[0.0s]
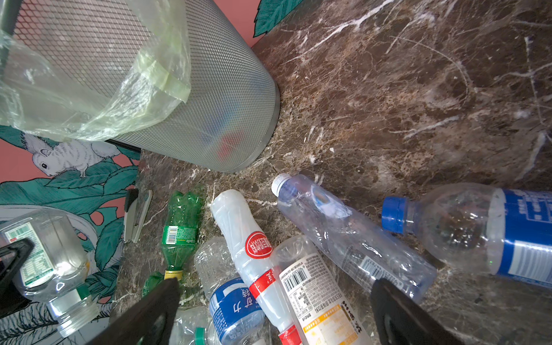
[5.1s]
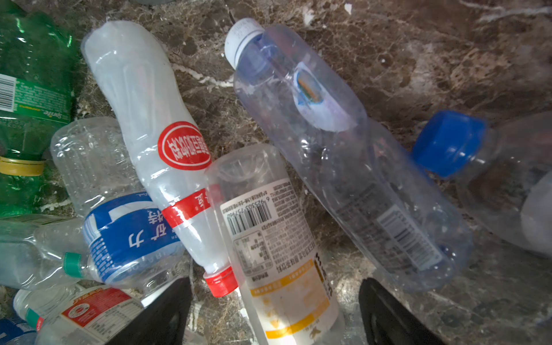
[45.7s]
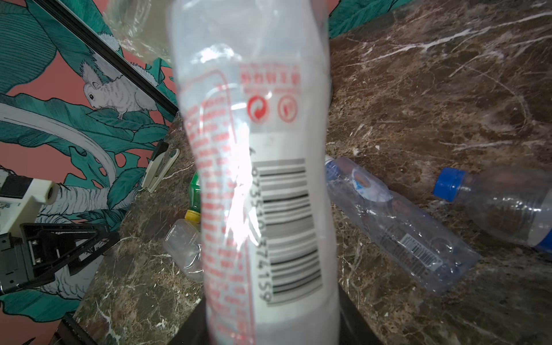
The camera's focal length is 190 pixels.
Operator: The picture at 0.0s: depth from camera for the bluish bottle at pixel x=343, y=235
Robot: Approximately 18.1 cm.
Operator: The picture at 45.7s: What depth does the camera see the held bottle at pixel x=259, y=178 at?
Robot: That's 5.3 cm.
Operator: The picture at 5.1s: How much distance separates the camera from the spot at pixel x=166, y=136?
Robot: 13.5 cm, roughly.
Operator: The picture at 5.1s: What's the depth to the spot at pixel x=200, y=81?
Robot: I'd estimate 18.6 cm.
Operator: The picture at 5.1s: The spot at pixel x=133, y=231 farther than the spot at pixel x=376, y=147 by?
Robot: by 4.3 cm
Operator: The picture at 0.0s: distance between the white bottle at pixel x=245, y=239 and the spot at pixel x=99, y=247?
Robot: roughly 68.4 cm
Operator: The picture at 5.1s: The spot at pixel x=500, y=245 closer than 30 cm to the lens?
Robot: yep
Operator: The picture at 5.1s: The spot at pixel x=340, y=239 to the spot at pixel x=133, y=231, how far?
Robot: The distance is about 15.4 cm.
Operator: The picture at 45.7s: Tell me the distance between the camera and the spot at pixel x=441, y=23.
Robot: That's 32.5 cm.
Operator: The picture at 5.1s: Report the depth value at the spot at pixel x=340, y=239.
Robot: Roughly 15.1 cm.
